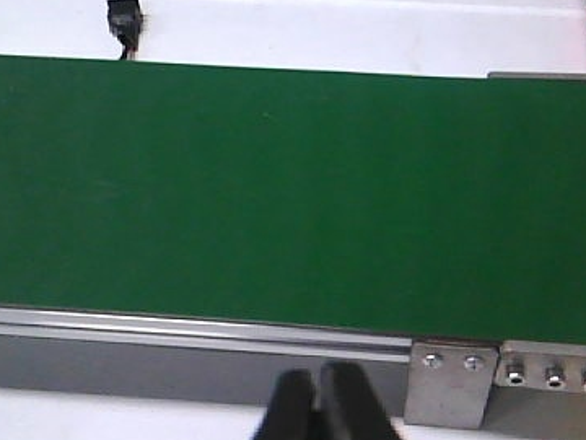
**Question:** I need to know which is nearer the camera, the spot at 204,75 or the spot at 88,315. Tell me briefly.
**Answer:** The spot at 88,315 is the nearer one.

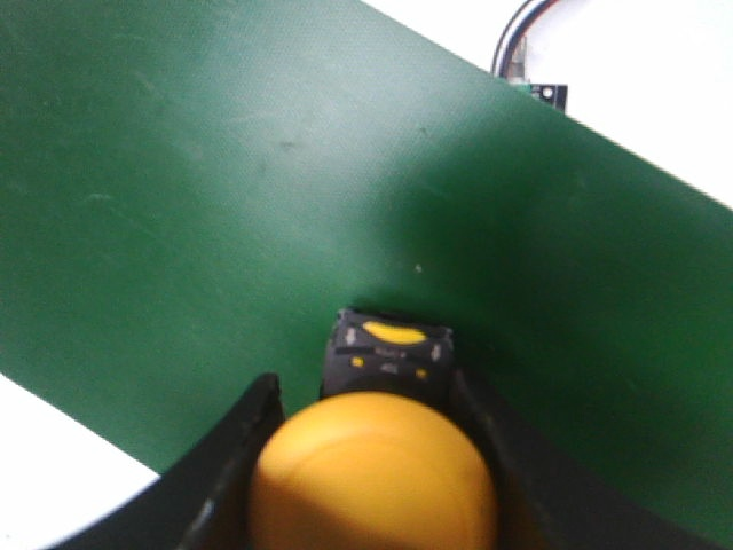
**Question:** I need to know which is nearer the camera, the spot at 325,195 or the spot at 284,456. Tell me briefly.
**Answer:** The spot at 284,456 is the nearer one.

